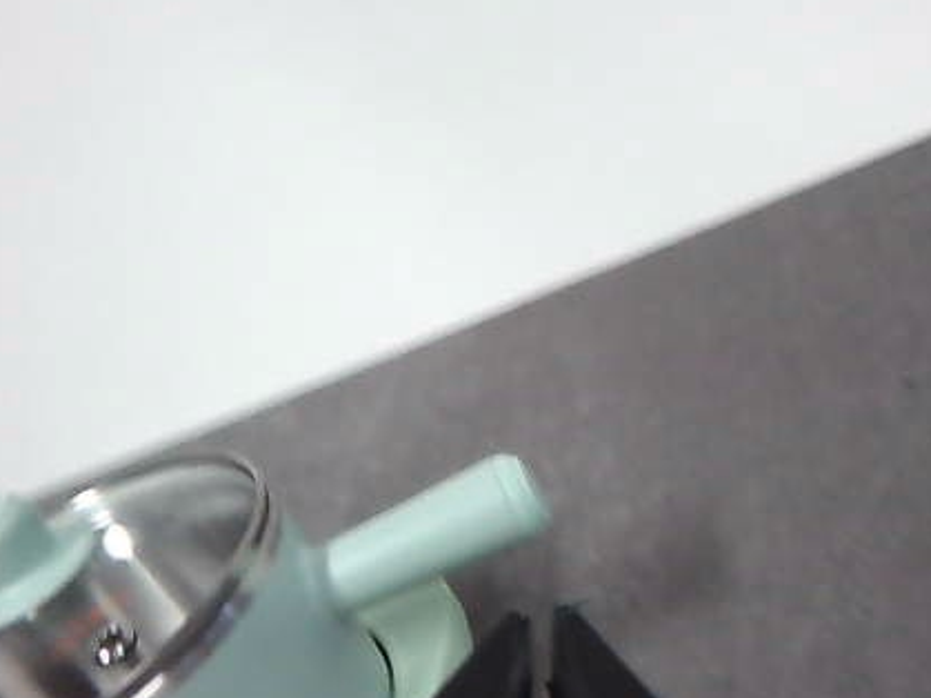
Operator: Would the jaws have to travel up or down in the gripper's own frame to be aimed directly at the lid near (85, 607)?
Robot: down
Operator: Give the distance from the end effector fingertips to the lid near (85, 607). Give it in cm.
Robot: 26
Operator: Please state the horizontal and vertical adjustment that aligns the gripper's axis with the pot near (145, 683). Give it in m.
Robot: 0.11 to the left; 0.10 down
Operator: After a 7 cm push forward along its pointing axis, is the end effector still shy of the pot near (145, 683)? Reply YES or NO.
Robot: YES
